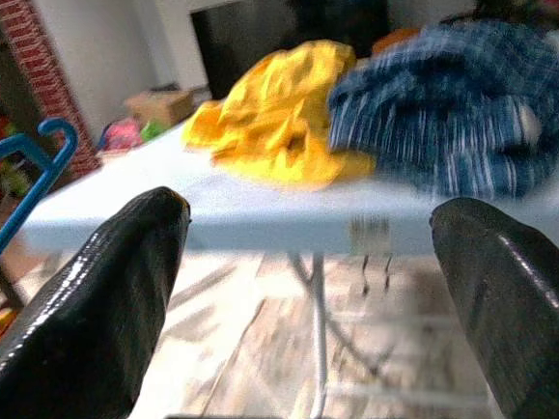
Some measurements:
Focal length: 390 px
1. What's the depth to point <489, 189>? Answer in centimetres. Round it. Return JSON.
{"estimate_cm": 26}
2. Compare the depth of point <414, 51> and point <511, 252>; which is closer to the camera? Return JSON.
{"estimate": "point <511, 252>"}
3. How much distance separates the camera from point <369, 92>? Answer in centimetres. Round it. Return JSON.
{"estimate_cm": 33}
